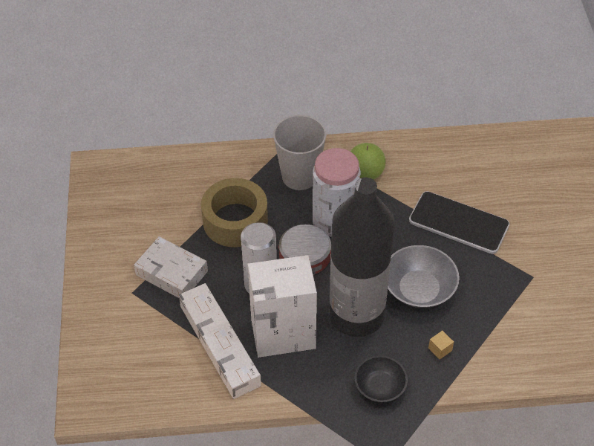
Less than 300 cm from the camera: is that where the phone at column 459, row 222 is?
Yep.
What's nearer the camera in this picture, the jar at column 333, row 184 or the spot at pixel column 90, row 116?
The jar at column 333, row 184.
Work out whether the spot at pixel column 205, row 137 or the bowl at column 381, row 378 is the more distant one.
The spot at pixel column 205, row 137.
